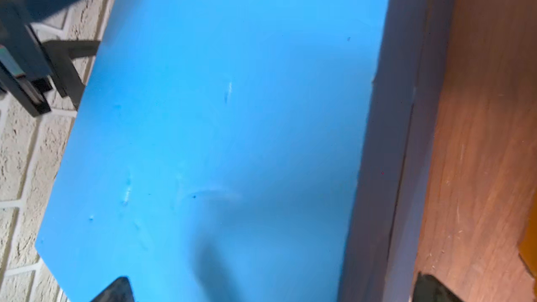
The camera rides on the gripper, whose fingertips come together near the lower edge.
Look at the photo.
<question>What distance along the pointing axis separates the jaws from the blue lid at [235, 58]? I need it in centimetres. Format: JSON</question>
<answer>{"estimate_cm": 5.4}</answer>
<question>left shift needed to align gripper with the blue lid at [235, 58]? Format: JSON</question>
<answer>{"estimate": true}</answer>
